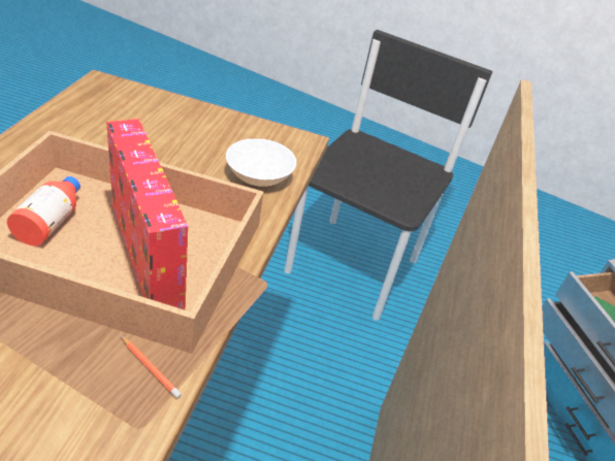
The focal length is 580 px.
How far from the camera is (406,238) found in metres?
1.870

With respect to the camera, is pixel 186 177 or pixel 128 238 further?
pixel 186 177

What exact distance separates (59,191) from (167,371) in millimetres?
359

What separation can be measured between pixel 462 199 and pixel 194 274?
2108mm

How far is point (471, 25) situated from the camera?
8.925ft

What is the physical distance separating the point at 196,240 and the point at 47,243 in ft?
0.761

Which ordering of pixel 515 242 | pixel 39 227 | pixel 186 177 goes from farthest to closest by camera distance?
pixel 186 177
pixel 39 227
pixel 515 242

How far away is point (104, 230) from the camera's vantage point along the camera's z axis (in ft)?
3.150

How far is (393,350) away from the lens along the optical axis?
2038mm

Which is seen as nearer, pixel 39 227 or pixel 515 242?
pixel 515 242

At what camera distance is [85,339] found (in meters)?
0.798

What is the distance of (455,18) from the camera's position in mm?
2738

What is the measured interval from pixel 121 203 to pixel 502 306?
578 millimetres

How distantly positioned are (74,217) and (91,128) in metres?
0.284

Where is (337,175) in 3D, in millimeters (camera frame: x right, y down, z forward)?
(103, -185, 1975)

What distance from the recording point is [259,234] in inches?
40.07

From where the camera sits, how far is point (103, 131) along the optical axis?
117.9 cm

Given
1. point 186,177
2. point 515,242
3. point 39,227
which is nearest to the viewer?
point 515,242

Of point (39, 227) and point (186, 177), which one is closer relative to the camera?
point (39, 227)

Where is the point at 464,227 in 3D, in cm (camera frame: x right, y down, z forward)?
(33.7, -0.7, 125.1)

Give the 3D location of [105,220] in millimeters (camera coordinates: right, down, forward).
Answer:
(-341, -17, 979)

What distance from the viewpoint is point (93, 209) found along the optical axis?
0.993 meters

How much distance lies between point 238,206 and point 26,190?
14.35 inches
